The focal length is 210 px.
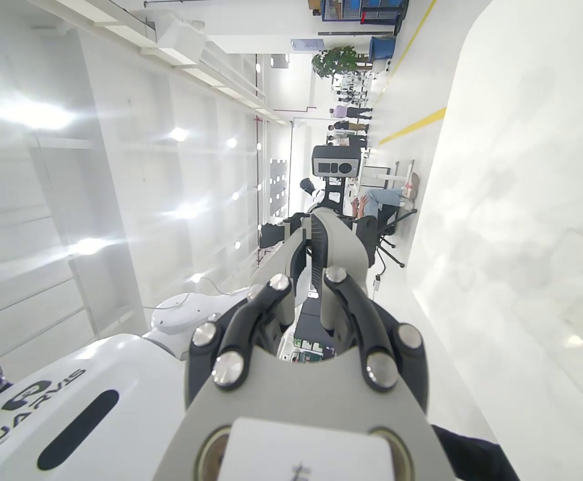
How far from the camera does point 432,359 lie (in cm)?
161.5

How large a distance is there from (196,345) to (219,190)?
21.108 ft

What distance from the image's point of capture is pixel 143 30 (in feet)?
12.12

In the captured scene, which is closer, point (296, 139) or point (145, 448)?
point (145, 448)

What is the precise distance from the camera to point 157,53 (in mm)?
4041

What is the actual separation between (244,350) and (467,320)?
372 millimetres

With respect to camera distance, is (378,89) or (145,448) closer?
(145,448)

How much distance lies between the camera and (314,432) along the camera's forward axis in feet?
0.16

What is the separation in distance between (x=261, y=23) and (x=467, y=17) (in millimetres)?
4074

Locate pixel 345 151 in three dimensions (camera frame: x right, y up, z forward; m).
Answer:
(0.048, 0.094, 0.261)

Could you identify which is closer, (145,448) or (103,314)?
(145,448)

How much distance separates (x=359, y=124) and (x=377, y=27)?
91.40 inches

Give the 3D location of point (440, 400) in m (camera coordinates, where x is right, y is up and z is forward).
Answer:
(0.928, -1.237, 1.430)

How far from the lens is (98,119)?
11.403 feet

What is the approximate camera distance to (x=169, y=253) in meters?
4.70

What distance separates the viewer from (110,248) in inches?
156.30

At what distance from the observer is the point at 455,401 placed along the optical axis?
127.9cm

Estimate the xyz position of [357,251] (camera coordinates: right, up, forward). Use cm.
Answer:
(2.4, -1.3, 10.0)

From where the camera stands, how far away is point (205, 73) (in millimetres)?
4697

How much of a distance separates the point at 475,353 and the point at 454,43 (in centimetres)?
282.0

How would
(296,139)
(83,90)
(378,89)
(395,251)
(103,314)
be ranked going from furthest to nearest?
1. (296,139)
2. (378,89)
3. (103,314)
4. (83,90)
5. (395,251)

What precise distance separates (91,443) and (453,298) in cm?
52.3

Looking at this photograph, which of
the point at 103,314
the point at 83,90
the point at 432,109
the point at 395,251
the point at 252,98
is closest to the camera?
the point at 432,109
